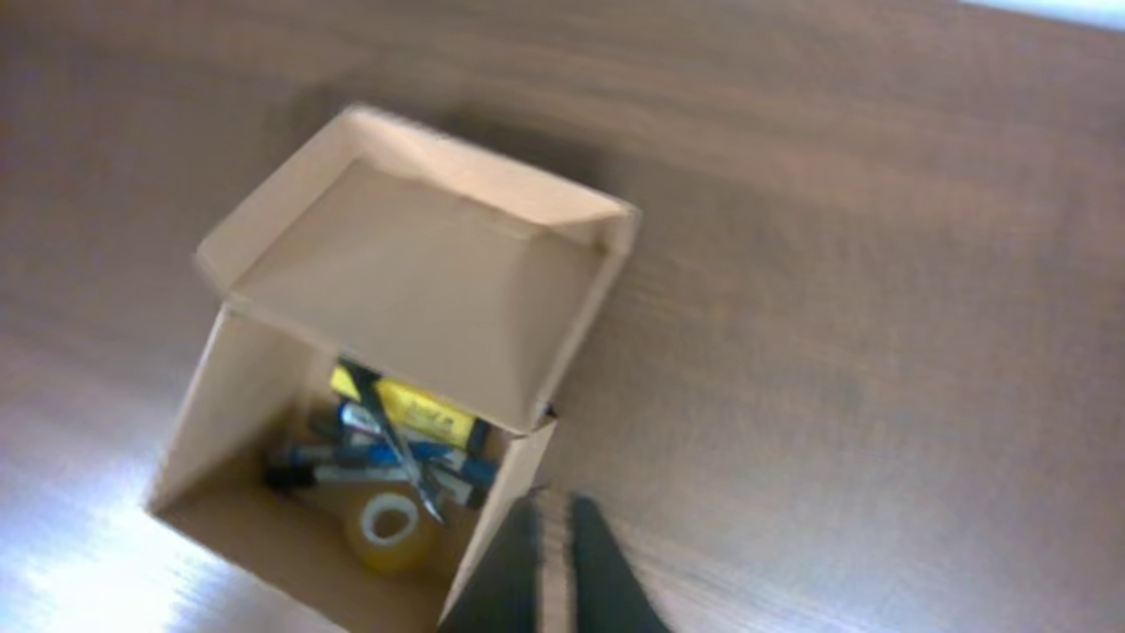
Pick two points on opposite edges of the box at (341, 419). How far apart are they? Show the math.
Physical size ≈ 27.5 cm
Opposite edges: (273, 584), (459, 141)
Size in pixels = √((459 - 273)² + (584 - 141)²) = 480 px
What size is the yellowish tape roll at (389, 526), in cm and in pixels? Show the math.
Physical size ≈ 5.3 cm
Opposite edges: (364, 504), (417, 563)
Size in pixels = √((417 - 364)² + (563 - 504)²) = 79 px
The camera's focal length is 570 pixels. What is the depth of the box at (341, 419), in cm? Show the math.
Distance = focal length · physical size / size in pixels = 570 · 27.5 / 480 = 32.7 cm
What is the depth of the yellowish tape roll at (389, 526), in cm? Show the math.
Distance = focal length · physical size / size in pixels = 570 · 5.3 / 79 = 38.2 cm
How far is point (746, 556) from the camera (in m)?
0.357
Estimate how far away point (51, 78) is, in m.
0.482
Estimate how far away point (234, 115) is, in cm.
44.7
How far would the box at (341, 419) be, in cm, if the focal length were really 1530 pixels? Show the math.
Distance = focal length · physical size / size in pixels = 1530 · 27.5 / 480 = 87.7 cm
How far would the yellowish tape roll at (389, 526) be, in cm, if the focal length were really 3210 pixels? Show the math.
Distance = focal length · physical size / size in pixels = 3210 · 5.3 / 79 = 215.4 cm
